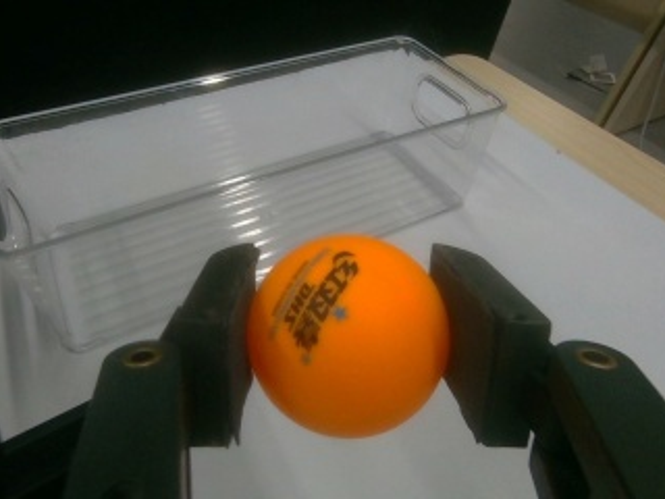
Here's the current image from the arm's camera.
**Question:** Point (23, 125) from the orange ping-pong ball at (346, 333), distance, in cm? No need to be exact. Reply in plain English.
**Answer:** Between point (23, 125) and the orange ping-pong ball at (346, 333), the distance is 22 centimeters.

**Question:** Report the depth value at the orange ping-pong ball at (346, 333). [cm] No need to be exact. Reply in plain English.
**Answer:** Looking through the camera, the orange ping-pong ball at (346, 333) is about 7 centimeters away.

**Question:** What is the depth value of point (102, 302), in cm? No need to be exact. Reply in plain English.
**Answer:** Point (102, 302) appears at a camera distance of 20 centimeters.

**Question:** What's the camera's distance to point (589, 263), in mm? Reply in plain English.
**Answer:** The z-distance from the camera to point (589, 263) is 281 millimeters.

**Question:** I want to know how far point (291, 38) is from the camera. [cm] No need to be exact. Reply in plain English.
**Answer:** The camera is separated from point (291, 38) by 118 centimeters.

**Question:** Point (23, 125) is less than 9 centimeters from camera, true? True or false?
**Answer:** false

